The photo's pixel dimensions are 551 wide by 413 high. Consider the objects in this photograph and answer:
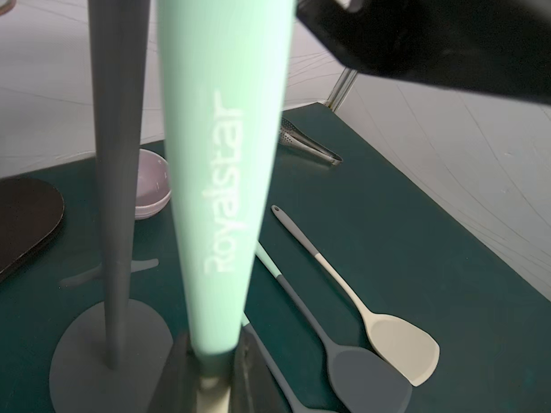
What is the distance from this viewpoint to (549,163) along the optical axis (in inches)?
27.31

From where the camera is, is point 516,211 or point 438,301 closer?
point 438,301

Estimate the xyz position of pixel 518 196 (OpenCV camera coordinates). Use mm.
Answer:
(490, -25, 743)

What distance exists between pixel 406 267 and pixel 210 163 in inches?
25.04

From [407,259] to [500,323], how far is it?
17.3cm

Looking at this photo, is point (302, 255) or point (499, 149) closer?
point (302, 255)

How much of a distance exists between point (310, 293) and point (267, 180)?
468mm

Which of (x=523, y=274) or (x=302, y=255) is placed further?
(x=523, y=274)

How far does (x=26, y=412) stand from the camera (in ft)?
0.92

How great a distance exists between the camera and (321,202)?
0.65m

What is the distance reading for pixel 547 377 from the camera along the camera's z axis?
23.70 inches

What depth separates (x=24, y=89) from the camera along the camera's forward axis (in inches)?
13.24

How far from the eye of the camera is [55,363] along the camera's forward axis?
311 mm

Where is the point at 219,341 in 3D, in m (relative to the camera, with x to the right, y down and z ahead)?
(-0.015, 0.033, 0.079)

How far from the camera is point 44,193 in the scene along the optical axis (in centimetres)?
39.1

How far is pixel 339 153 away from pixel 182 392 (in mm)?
744

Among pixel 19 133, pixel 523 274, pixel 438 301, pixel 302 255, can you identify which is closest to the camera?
pixel 19 133

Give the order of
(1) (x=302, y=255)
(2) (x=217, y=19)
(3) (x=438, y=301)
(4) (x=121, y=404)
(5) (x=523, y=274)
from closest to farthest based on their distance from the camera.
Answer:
(2) (x=217, y=19)
(4) (x=121, y=404)
(1) (x=302, y=255)
(3) (x=438, y=301)
(5) (x=523, y=274)

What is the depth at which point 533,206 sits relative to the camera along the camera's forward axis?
733 millimetres

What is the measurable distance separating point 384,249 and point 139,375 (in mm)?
475

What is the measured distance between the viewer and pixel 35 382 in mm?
296

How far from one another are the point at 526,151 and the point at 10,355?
3.022ft

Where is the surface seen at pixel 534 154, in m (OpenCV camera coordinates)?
(0.497, -0.101, 0.703)
